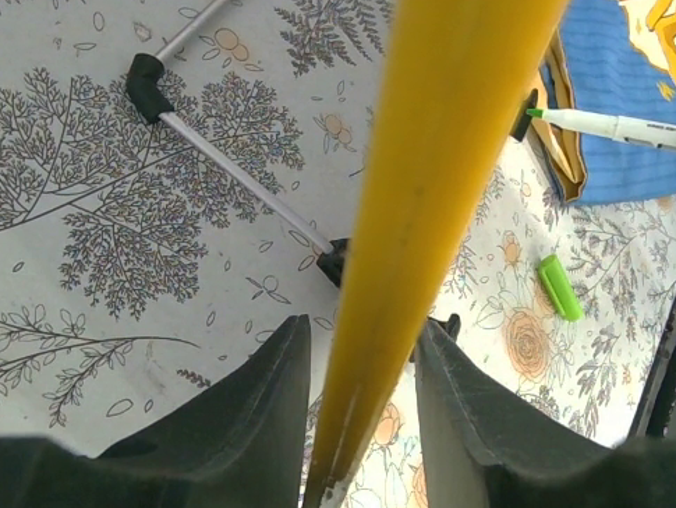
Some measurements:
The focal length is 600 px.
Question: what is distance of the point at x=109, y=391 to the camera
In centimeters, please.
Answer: 19.3 cm

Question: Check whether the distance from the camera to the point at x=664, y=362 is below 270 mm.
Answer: no

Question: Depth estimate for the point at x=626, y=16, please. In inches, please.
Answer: 19.3 in

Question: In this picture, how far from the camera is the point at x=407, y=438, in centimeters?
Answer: 26.2 cm

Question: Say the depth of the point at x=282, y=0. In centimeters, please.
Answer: 27.8 cm

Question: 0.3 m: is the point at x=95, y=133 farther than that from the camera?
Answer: no

